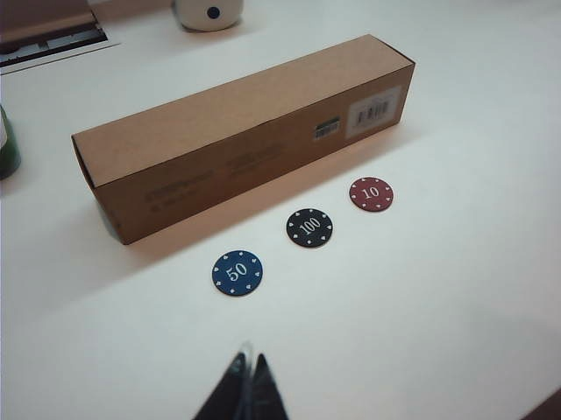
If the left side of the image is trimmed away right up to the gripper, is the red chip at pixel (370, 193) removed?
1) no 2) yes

1

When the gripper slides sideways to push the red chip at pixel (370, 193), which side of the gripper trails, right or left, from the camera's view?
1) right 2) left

2

